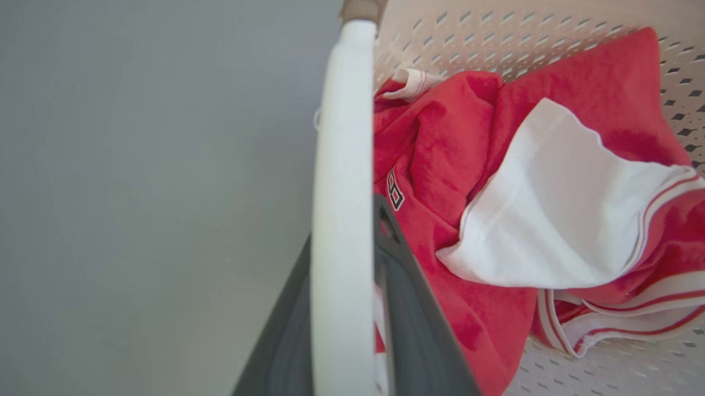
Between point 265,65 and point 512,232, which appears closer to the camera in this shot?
point 512,232

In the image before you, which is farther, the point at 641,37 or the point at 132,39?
the point at 132,39

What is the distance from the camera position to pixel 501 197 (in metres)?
0.131

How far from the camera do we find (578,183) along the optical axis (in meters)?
0.127

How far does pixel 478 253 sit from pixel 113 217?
0.758 feet

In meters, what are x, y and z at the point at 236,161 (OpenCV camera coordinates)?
(-0.085, -0.027, 0.204)

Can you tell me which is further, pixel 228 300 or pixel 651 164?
pixel 228 300

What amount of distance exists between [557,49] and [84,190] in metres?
0.307

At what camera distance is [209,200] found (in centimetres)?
20.0

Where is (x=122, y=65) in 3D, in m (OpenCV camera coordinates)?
(-0.167, -0.097, 0.192)

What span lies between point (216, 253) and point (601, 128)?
24.0 cm

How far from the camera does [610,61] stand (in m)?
0.130

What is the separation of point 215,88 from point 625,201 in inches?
9.89

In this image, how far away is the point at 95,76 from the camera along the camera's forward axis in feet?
0.621

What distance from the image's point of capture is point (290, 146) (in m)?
0.212

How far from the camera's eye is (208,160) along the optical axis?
0.200m

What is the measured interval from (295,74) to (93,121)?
147 mm

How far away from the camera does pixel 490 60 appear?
145 millimetres

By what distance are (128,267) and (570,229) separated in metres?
0.266

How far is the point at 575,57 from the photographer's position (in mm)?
137

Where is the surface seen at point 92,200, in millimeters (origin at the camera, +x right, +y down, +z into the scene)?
(-181, 2, 187)
